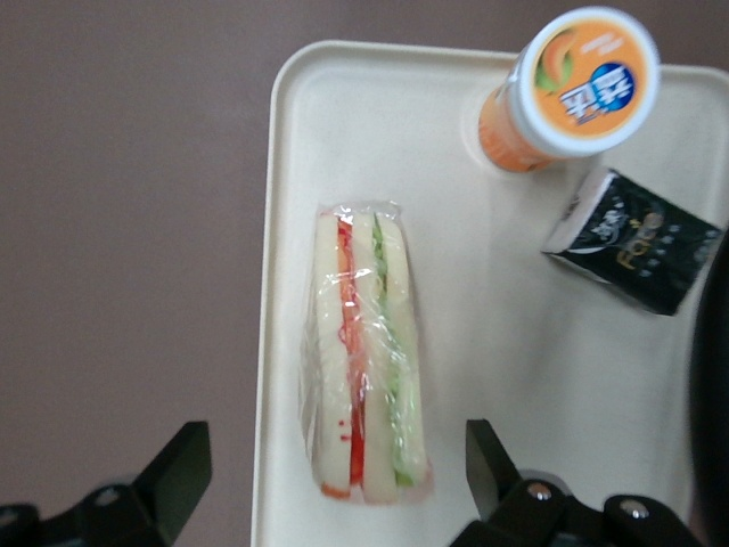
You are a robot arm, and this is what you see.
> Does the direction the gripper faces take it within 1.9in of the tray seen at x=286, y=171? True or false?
false
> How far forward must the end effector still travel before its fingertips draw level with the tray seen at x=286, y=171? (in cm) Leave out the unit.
11.1
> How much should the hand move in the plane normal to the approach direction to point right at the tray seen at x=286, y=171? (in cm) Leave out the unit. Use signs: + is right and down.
(-3.9, -9.9)
